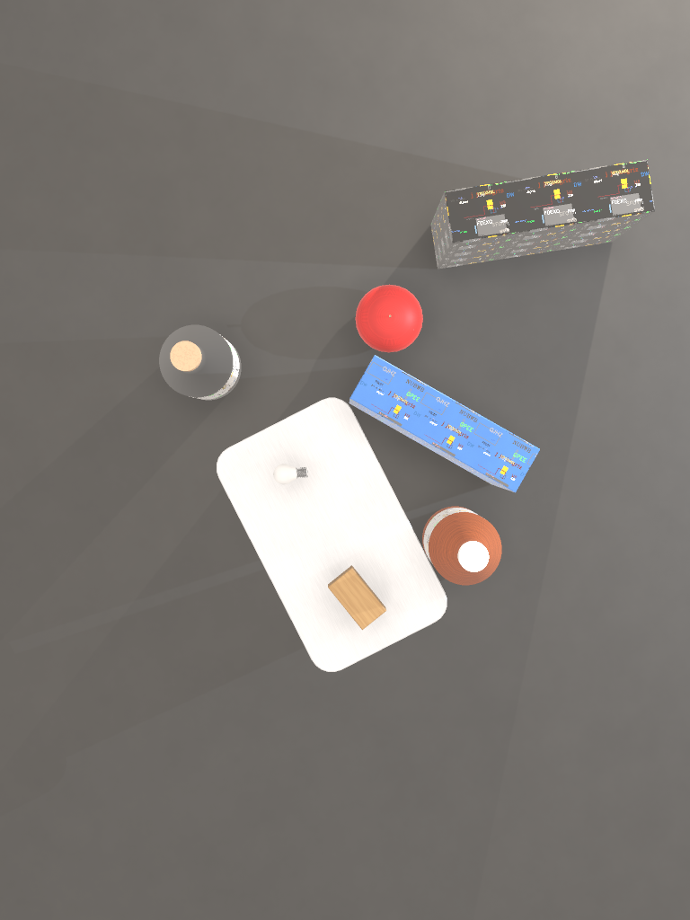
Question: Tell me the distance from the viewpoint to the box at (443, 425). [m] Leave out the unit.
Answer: 1.76

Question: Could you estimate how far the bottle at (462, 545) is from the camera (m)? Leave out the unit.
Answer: 1.76

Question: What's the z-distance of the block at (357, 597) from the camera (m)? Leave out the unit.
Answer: 1.84

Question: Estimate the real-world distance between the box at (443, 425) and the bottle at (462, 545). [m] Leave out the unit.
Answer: 0.12

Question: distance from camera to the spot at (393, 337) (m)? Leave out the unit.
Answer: 1.98

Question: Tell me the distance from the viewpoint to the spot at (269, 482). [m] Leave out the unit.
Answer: 1.88

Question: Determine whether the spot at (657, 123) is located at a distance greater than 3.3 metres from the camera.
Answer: no

